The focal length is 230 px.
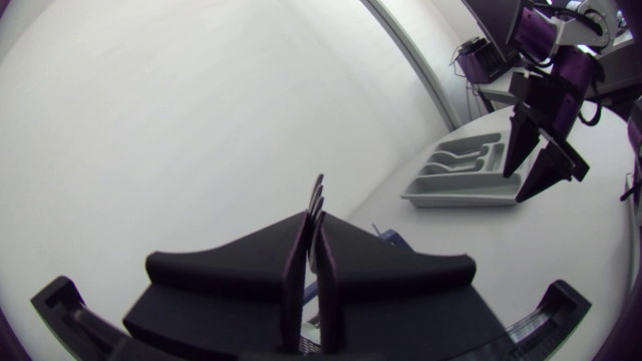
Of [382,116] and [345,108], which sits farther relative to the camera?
[382,116]

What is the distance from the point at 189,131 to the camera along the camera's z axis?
2.228 ft

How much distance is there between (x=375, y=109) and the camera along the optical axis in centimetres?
98.3

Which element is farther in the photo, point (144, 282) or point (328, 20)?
point (328, 20)

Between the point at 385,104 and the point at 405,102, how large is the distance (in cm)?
14.8

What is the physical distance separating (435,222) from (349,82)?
2.274 feet

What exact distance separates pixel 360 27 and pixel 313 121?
25.54 inches

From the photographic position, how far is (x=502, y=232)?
31.0 centimetres

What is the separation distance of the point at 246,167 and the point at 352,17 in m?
0.960

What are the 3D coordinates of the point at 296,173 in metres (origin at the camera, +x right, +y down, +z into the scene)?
(-0.054, 0.036, 0.802)

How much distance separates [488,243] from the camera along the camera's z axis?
32.1 centimetres

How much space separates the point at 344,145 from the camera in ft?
2.927

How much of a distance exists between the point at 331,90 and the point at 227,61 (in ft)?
1.432

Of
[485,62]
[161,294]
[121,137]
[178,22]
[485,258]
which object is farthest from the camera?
[485,62]

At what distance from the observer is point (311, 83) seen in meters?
0.875

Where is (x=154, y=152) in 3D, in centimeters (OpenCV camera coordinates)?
(-51.8, -3.6, 62.4)

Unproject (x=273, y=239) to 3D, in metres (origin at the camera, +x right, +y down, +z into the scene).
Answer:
(-0.012, 0.023, 0.067)

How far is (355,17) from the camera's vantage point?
1040 millimetres

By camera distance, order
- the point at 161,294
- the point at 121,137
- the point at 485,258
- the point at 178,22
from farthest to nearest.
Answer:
the point at 178,22 → the point at 121,137 → the point at 485,258 → the point at 161,294

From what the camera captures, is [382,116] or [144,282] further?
[382,116]

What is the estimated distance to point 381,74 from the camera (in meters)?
1.035

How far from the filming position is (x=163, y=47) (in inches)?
26.17

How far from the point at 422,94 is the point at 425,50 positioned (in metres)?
0.421
